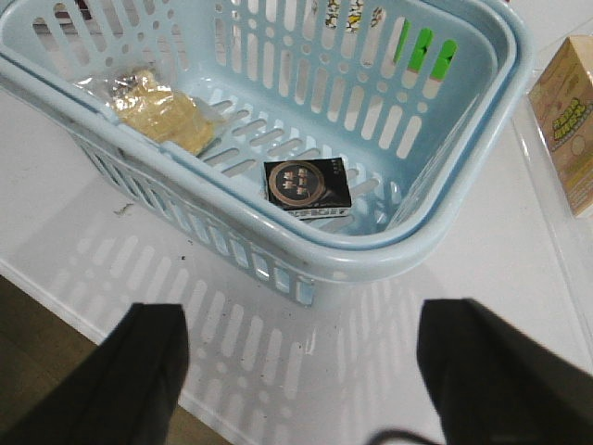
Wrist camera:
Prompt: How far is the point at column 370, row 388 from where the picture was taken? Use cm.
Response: 35cm or so.

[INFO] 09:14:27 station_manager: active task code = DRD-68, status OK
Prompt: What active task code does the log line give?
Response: The active task code in the log is DRD-68.

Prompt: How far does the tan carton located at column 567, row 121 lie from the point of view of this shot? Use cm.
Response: The camera is 44cm from the tan carton located at column 567, row 121.

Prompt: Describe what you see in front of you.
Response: A light blue plastic basket with slotted sides sits on a pale, shiny surface. Inside it are a small black box with a round design and a clear plastic packet with something golden-brown in it. A tan box with printing on it is off to the right, and the dark, blurry tips of your gripper show at the bottom.

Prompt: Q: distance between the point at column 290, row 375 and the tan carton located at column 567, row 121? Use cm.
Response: Straight line: 35cm.

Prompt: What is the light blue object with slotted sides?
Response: A plastic basket.

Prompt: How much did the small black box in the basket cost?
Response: Can't tell from the photo.

